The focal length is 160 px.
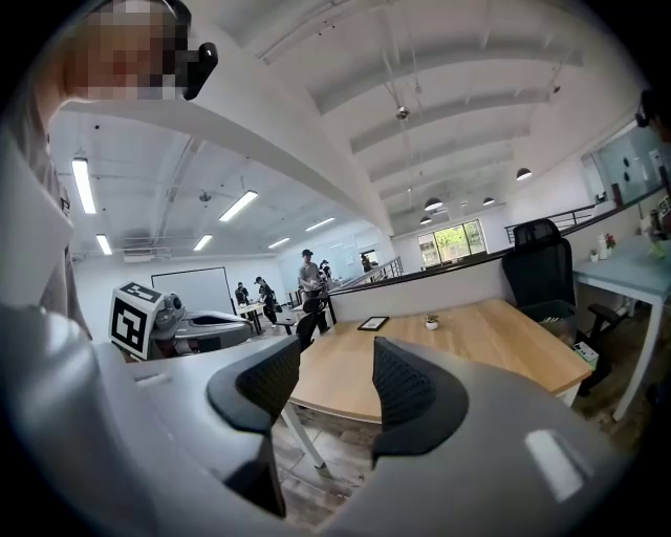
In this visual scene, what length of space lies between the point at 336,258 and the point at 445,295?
16.862ft

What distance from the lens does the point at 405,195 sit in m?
5.355

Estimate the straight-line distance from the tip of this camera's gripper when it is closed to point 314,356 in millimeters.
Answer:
867

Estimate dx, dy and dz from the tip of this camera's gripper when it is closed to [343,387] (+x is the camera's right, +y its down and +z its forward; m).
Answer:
(0.040, 0.420, 0.408)

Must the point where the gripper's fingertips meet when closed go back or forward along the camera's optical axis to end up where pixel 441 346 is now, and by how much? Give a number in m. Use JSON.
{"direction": "forward", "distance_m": 0.464}

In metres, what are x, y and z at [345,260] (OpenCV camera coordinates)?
(0.402, -0.128, 5.874)

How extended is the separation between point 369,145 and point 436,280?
338.3 cm

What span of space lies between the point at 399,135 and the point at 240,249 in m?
6.480

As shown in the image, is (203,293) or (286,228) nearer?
(203,293)

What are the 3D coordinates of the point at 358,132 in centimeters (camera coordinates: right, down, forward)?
(49.0, -275.7, 274.4)

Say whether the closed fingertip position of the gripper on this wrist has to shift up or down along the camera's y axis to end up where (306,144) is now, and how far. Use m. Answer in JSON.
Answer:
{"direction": "up", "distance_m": 1.305}

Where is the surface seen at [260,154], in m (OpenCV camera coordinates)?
(-0.567, -0.838, 1.006)

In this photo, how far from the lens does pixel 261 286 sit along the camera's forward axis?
14.109 ft

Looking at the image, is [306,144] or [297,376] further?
[306,144]

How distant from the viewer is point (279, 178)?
3458mm

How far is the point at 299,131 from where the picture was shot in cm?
132.7

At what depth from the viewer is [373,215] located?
358.5cm

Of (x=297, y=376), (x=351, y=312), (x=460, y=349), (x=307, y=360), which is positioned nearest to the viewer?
(x=297, y=376)

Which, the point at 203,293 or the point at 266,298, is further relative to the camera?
the point at 266,298

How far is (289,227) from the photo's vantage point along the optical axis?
6.282 m

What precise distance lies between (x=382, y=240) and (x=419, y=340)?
523.9cm

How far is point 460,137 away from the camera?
2.837 meters

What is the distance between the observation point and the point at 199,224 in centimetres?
401.5

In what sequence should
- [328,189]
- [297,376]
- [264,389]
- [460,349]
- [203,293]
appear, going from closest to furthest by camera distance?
[264,389]
[297,376]
[460,349]
[328,189]
[203,293]

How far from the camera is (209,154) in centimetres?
198.3

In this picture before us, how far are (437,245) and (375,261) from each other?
8.280 feet

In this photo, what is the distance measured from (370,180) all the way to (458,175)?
3.416 metres
